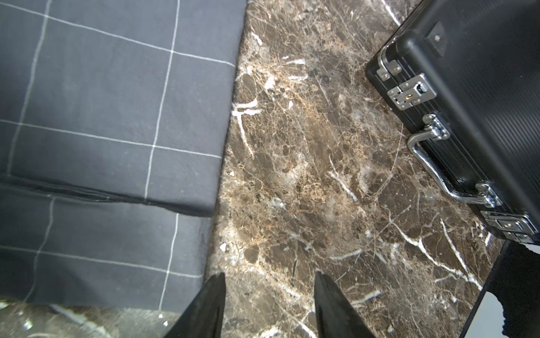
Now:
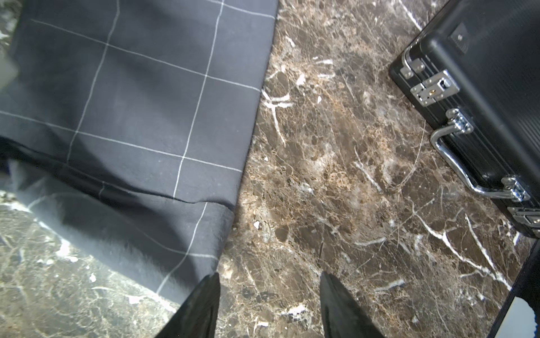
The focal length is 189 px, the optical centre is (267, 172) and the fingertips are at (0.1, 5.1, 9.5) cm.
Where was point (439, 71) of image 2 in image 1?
[416, 74]
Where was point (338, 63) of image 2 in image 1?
[311, 63]
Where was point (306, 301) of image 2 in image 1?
[279, 323]
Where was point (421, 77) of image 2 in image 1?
[398, 80]
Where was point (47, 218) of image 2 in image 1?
out of view
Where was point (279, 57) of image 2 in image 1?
[245, 57]
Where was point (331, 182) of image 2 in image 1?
[305, 195]
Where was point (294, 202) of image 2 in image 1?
[264, 220]
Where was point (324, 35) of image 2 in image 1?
[295, 32]
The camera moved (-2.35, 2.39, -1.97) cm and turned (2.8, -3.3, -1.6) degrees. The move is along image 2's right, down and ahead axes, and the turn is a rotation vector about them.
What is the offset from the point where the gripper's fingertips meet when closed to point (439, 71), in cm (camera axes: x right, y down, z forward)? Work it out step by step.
In image 1: (416, 74)
Lens distortion: small
Corrected for the turn = (416, 74) rotated by (-2.8, 3.3, 1.6) degrees = (433, 85)
Disparity in y = 85 - 71 = 14 px
Pixels from centre = 85 - 172 = -87 px
Depth = (focal length · move down - pixels from centre · move ahead) / disparity = (189 · 2.39 - (-87) · (-1.97)) / 14 = (451.71 - 171.39) / 14 = 280.32 / 14 = 20.0 cm
Right of the camera ≈ 18.2 cm
Down from the camera ≈ -10.0 cm
From the fingertips = (right, down, depth) - fingertips = (18.2, -10.0, 20.0) - (0.1, 5.1, 9.5) = (18.1, -15.1, 10.5) cm
Between the fingers? no
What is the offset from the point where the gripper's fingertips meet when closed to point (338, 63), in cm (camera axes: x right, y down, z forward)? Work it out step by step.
In image 1: (311, 63)
Lens distortion: small
Corrected for the turn = (311, 63) rotated by (-2.8, 3.3, 1.6) degrees = (324, 75)
Disparity in x = 324 - 338 = -14 px
Pixels from centre = 324 - 267 = 57 px
Depth = (focal length · move right - pixels from centre · move ahead) / disparity = (189 · (-2.35) - 57 · (-1.97)) / (-14) = (-444.15 - (-112.29)) / (-14) = -331.86 / (-14) = 23.7 cm
Right of the camera ≈ 9.0 cm
Down from the camera ≈ -12.8 cm
From the fingertips = (right, down, depth) - fingertips = (9.0, -12.8, 23.7) - (0.1, 5.1, 9.5) = (8.9, -17.9, 14.2) cm
Between the fingers? no
